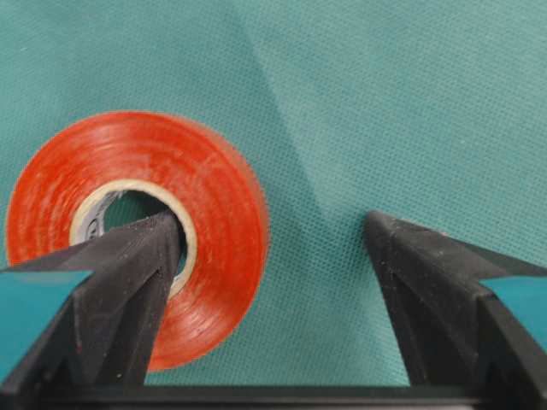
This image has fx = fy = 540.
Q1. The orange roll seen at (224,235) is less than 0.1 metres from camera, true?
A1. No.

Q2. Now find how far pixel (483,295) is from the orange roll seen at (224,235). (in metres) Number only.
A2. 0.074

Q3. Can you estimate how far pixel (478,135) is from pixel (375,114)? (in metres) Number only.
A3. 0.030

Q4. Answer this for the image: pixel (483,295) closer to the camera than pixel (211,314)?
A4. Yes.

